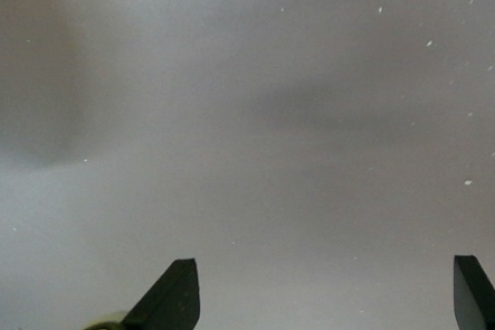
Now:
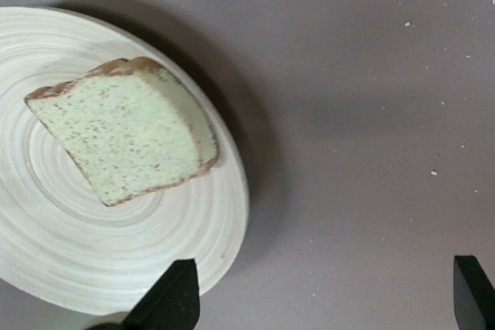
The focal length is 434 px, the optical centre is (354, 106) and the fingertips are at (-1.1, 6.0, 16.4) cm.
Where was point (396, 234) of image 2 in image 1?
[435, 245]
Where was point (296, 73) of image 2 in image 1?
[328, 98]
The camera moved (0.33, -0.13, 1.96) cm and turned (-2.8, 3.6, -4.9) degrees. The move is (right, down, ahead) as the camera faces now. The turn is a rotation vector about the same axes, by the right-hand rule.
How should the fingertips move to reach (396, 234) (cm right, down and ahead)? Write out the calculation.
Same point in image 1: (435, 245)
Lens distortion: small
With the camera's turn undone = (435, 245) rotated by (2.8, -3.6, 4.9) degrees = (395, 226)
Parallax in y = 226 - 234 = -8 px, too small to triangulate
Depth ≈ 37.1 cm
Right of the camera = (x - centre x) · depth / focal length = (396 - 354) · 37.1 / 434 = 3.6 cm
Down from the camera = (y - centre y) · depth / focal length = (234 - 106) · 37.1 / 434 = 10.9 cm
Offset = (right, down, depth) - fingertips = (3.6, 10.9, 37.1) - (-1.1, 6.0, 16.4) = (4.7, 4.9, 20.7) cm
If I closed now, would that point be between the fingertips? no
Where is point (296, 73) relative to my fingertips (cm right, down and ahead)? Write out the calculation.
Same point in image 1: (328, 98)
Lens distortion: small
With the camera's turn undone = (328, 98) rotated by (2.8, -3.6, 4.9) degrees = (302, 73)
Parallax in x = 302 - 296 = 6 px, too small to triangulate
Depth ≈ 32.7 cm
Right of the camera = (x - centre x) · depth / focal length = (296 - 354) · 32.7 / 434 = -4.4 cm
Down from the camera = (y - centre y) · depth / focal length = (73 - 106) · 32.7 / 434 = -2.5 cm
Offset = (right, down, depth) - fingertips = (-4.4, -2.5, 32.7) - (-1.1, 6.0, 16.4) = (-3.3, -8.5, 16.3) cm
If I closed now, would that point be between the fingertips? no
